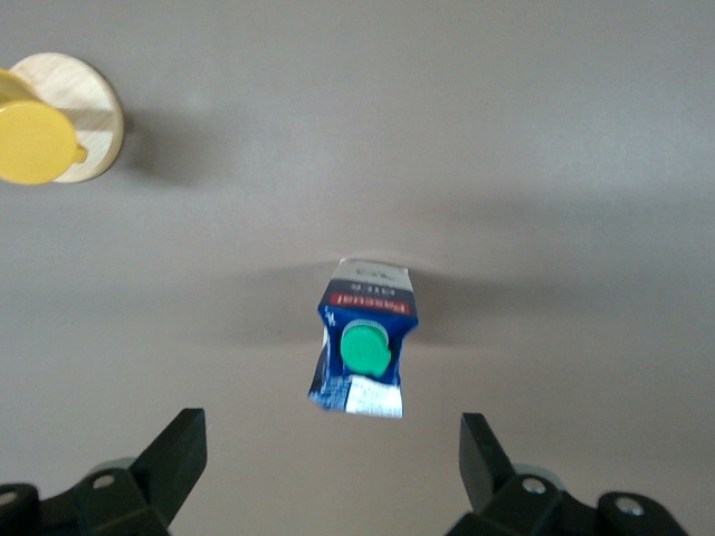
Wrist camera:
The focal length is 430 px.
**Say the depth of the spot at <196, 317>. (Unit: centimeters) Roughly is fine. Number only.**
50

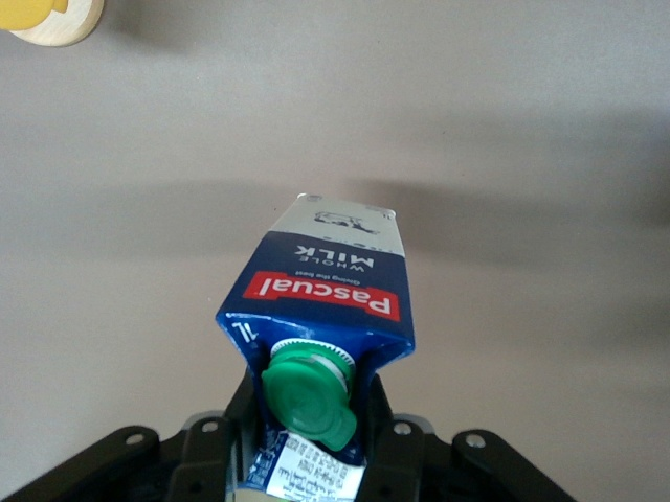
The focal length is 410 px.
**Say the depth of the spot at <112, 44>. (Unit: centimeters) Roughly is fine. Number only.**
42

